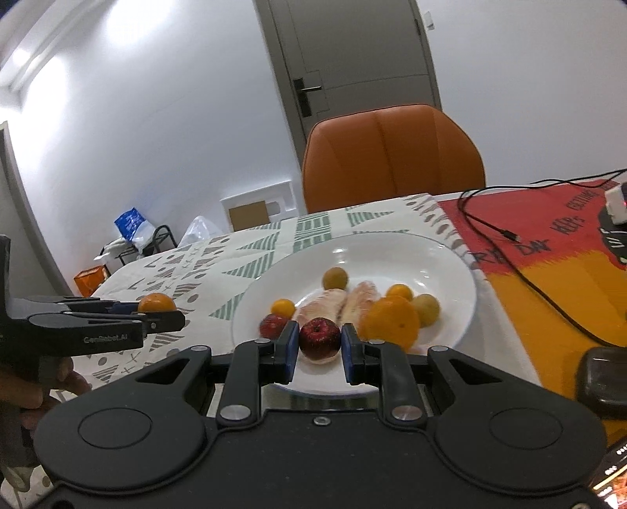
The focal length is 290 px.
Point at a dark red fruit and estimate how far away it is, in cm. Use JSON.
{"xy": [270, 327], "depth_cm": 23.7}
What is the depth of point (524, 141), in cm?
78.3
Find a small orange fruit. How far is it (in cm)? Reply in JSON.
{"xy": [284, 308], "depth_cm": 26.0}
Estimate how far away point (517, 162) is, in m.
0.877
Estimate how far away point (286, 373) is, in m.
0.093
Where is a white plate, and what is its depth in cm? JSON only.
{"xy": [384, 259], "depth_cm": 29.7}
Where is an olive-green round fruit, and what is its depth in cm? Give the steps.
Location: (336, 278)
Edge pixels: (322, 278), (348, 278)
Size in the image = 348 − 322 = 26 px
Physical size ≈ 2.6 cm
Depth = focal length × physical size / size in the image = 290 × 2.6 / 26 = 29.0 cm
